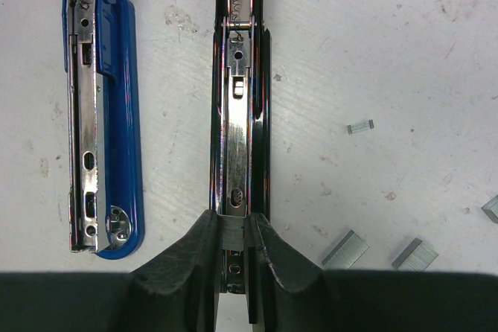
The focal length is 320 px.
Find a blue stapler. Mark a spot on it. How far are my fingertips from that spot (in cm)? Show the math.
Where the fingertips would meet: pixel (232, 218), depth ≈ 14.9 cm
Blue stapler: pixel (98, 20), depth ≈ 16.3 cm
Ahead = object depth − fingertip depth = 16.3 − 14.9 = 1.4 cm
Right of the fingertips ≈ -6.9 cm
Down from the fingertips ≈ -9.8 cm
Total distance = √(ahead² + right² + down²) = √(1.4² + (-6.9)² + (-9.8)²) = 12.1 cm
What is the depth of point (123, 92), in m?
0.183
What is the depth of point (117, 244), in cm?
19.1
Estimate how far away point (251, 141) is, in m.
0.161
